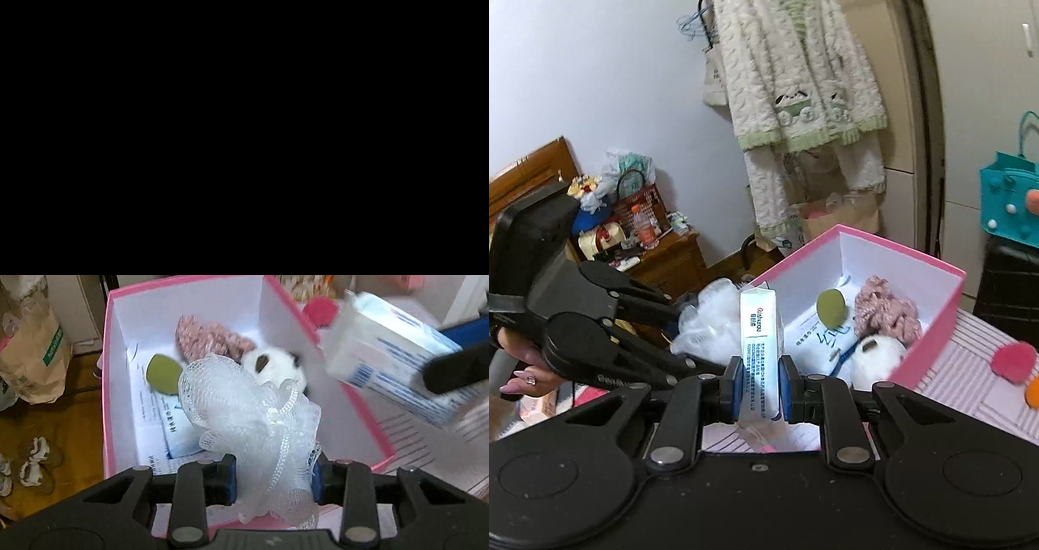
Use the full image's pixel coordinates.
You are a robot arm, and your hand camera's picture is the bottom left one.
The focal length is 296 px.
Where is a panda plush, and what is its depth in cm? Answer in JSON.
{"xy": [274, 365], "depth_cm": 29.3}
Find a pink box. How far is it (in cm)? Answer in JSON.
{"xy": [352, 409], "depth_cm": 24.2}
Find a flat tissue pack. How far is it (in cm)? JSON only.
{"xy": [174, 428], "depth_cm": 29.4}
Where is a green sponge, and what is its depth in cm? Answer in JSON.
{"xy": [164, 375], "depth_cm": 30.2}
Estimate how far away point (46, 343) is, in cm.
78.8
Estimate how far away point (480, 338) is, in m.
0.13
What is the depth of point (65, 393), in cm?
103.4
